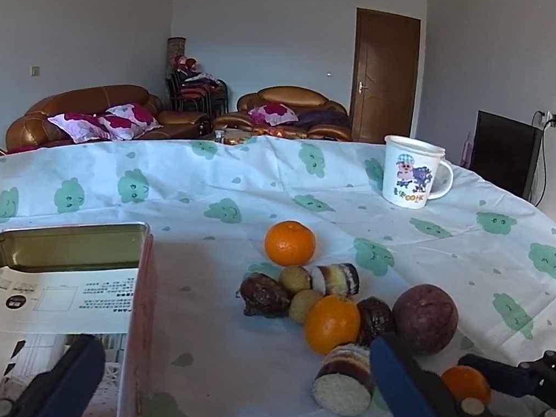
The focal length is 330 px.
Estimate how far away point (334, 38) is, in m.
3.644
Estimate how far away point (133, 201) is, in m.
0.429
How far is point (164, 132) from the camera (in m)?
3.037
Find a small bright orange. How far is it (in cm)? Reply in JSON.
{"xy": [289, 243], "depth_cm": 29.3}
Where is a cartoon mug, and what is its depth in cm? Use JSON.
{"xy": [414, 162], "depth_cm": 42.7}
